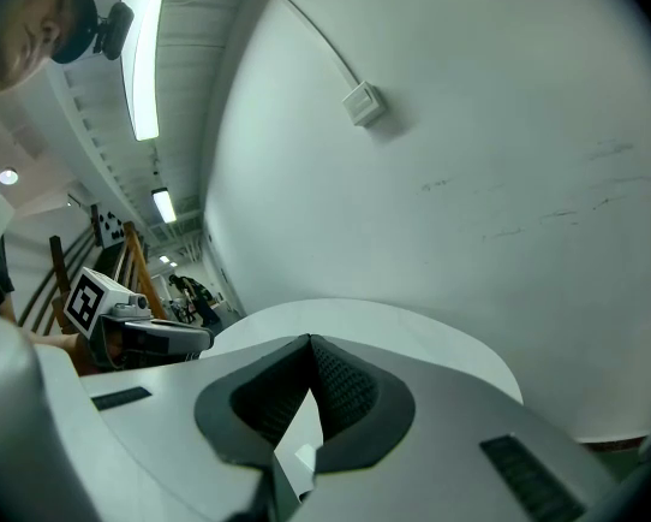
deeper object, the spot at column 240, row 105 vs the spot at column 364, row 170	The spot at column 240, row 105.
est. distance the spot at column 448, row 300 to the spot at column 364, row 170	45 cm.
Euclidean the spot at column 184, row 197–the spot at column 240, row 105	272 cm.
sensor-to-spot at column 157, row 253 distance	369 cm.
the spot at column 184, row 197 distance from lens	261 cm.
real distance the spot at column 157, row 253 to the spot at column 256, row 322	492 cm.
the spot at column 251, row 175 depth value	102 cm.
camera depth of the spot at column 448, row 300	46 cm.
